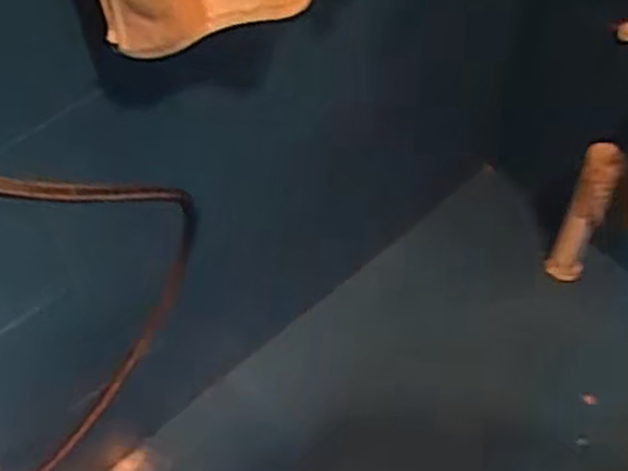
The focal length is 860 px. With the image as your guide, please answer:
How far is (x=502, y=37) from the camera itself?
140.2cm

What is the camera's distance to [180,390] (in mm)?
1397

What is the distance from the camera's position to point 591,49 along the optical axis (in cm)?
139.0

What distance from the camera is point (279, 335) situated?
1.41m

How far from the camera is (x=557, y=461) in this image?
1.37m

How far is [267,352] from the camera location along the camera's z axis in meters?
1.41

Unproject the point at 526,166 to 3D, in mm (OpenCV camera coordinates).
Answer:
(405, -132, 1620)

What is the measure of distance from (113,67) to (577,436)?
94.9cm

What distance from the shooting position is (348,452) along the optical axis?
4.476 feet

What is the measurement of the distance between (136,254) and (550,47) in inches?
32.10

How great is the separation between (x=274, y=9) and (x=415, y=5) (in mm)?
632

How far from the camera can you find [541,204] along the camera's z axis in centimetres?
166.1

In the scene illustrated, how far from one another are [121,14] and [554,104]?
0.98 meters

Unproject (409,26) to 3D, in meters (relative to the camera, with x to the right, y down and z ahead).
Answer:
(0.157, -0.341, 1.391)

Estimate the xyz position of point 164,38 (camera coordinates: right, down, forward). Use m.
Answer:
(-0.132, -0.175, 0.763)

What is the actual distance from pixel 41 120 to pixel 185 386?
675mm

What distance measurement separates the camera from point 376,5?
4.141 feet

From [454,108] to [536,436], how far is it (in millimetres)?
587
